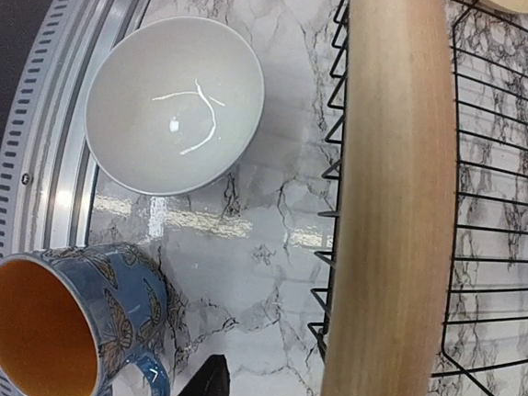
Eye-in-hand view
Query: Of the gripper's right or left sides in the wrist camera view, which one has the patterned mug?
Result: Left.
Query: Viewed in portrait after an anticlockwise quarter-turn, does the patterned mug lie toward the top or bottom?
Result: Bottom.
